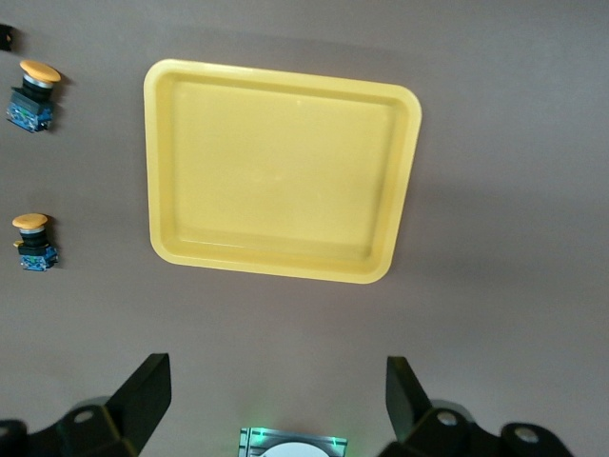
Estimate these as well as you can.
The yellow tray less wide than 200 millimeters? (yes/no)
no

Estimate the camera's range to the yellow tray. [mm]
520 millimeters

